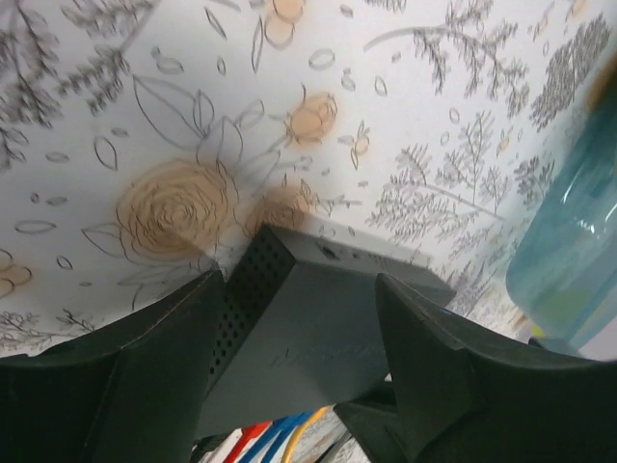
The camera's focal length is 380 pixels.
* **closer one (point (107, 260), the blue tray at pixel (571, 242)):** point (107, 260)
* **point (170, 282) depth from viewpoint (centimeters):** 14
* **point (411, 93) camera range (centimeters):** 15
* **farthest of point (304, 95) and point (344, 133):** point (344, 133)
* **camera range to point (502, 347) (centimeters):** 8
* **real distance point (107, 260) to the blue tray at pixel (571, 242) (centimeters):** 32
